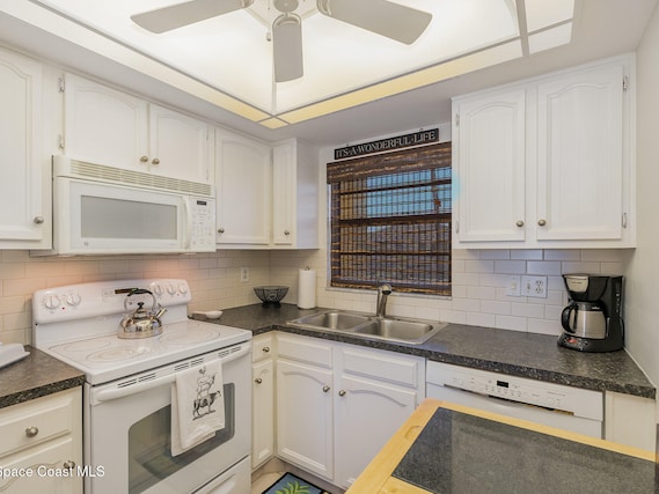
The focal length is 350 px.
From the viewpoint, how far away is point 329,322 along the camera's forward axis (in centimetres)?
251

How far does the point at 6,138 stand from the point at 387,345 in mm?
1872

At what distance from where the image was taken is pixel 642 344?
1.35 meters

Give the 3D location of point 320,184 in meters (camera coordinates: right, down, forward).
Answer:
(-0.08, -0.50, 2.76)

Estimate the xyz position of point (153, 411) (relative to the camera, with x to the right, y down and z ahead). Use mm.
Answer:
(-738, 688, 1419)

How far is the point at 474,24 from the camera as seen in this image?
1.55 meters

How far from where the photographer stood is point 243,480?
6.00ft

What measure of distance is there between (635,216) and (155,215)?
7.21 ft

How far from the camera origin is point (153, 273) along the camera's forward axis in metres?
2.12

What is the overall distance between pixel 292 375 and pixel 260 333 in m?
0.32

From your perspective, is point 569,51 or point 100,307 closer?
point 569,51

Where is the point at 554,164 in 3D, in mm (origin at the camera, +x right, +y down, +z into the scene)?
(1030, -378, 1630)

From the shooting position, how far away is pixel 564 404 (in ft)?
4.36

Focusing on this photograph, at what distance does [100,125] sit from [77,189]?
0.35 meters

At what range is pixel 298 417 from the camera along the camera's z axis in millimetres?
2047

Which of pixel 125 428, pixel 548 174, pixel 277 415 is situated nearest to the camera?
pixel 125 428

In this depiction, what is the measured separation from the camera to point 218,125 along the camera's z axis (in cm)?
219

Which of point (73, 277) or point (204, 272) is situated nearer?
point (73, 277)

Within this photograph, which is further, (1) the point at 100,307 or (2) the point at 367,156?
(2) the point at 367,156

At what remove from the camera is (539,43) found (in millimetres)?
1448

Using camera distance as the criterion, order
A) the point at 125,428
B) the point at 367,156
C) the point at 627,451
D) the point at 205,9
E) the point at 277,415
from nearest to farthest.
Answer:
the point at 627,451 < the point at 205,9 < the point at 125,428 < the point at 277,415 < the point at 367,156

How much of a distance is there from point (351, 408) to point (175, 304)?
1.20m

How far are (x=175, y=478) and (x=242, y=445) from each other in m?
0.40
